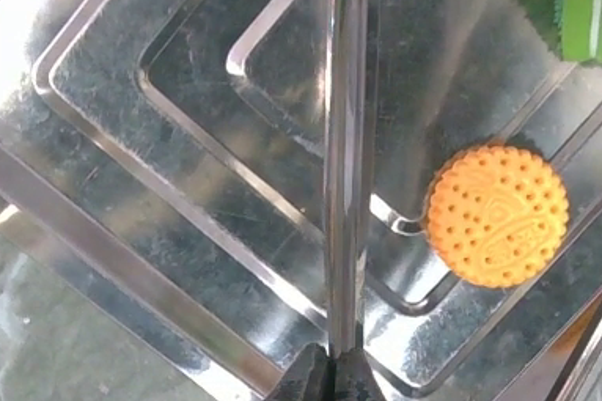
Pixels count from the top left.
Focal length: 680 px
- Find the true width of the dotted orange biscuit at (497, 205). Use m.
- Maybe 0.049 m.
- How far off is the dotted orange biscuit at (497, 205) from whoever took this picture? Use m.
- Approximately 0.231 m.
